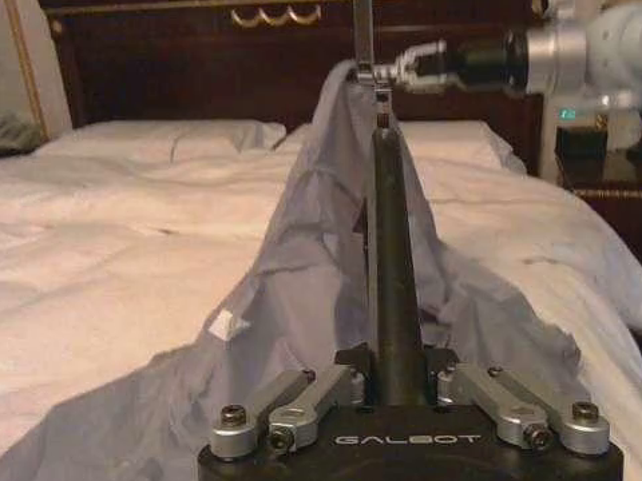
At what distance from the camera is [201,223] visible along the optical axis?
1.091 metres

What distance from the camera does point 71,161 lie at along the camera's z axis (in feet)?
5.377

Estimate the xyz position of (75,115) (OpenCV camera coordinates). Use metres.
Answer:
(-1.034, -0.531, 2.308)

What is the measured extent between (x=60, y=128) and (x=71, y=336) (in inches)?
78.79

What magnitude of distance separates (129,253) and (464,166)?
0.781m

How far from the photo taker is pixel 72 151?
1888 mm

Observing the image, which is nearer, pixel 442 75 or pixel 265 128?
pixel 442 75

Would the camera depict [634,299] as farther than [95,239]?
No

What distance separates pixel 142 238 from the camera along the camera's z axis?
1.065m

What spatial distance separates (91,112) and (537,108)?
1.806m

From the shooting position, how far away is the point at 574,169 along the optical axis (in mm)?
1509

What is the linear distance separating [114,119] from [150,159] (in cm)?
60.4

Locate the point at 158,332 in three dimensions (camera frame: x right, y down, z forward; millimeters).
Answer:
(-221, 125, 740)

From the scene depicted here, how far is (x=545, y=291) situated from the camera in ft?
2.494

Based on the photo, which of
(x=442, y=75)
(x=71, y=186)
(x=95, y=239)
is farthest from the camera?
(x=71, y=186)

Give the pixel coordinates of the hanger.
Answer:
[381,247]

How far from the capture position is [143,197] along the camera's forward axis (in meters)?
1.175

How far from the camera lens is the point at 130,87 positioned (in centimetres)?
221.9
